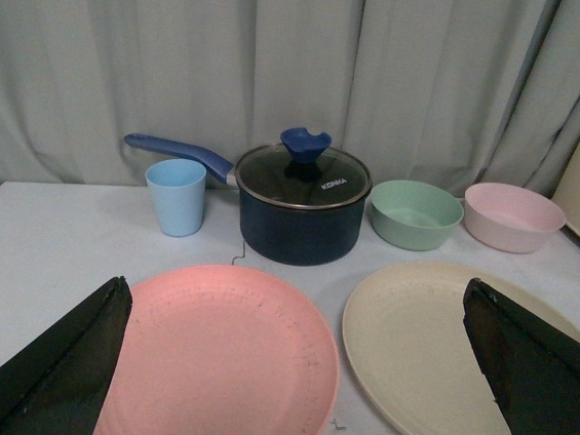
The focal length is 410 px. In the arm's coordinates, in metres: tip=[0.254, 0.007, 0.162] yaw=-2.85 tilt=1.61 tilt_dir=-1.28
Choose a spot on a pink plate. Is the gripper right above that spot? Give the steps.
Pink plate: pixel (222, 354)
Spot straight below the gripper: below the picture
Error right in the picture ≈ -0.027 m
Error up in the picture ≈ 0.196 m
Picture right, in the arm's axes = (cos(yaw), sin(yaw)) = (cos(-2.85), sin(-2.85)) = (-0.958, -0.287)
Picture up, in the arm's axes = (-sin(yaw), cos(yaw)) = (0.287, -0.958)
Move = error right × picture right + error up × picture up = -0.027 × (-0.958, -0.287) + 0.196 × (0.287, -0.958) = (0.082, -0.180) m
Goal = tip + move = (0.254, 0.007) + (0.082, -0.180) = (0.336, -0.173) m
Distance to move = √(0.082² + (-0.180)²) = 0.198 m
Lined up (within 0.02 m)? 0.198 ≥ 0.02, so no
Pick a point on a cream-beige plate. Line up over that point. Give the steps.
Cream-beige plate: pixel (416, 344)
Spot straight below the gripper: below the picture
Error right in the picture ≈ 0.161 m
Error up in the picture ≈ 0.201 m
Picture right, in the arm's axes = (cos(yaw), sin(yaw)) = (cos(-2.85), sin(-2.85)) = (-0.958, -0.287)
Picture up, in the arm's axes = (-sin(yaw), cos(yaw)) = (0.287, -0.958)
Move = error right × picture right + error up × picture up = 0.161 × (-0.958, -0.287) + 0.201 × (0.287, -0.958) = (-0.097, -0.239) m
Goal = tip + move = (0.254, 0.007) + (-0.097, -0.239) = (0.157, -0.232) m
Distance to move = √((-0.097)² + (-0.239)²) = 0.258 m
Lined up already (within 0.02 m)? 0.258 ≥ 0.02, so no
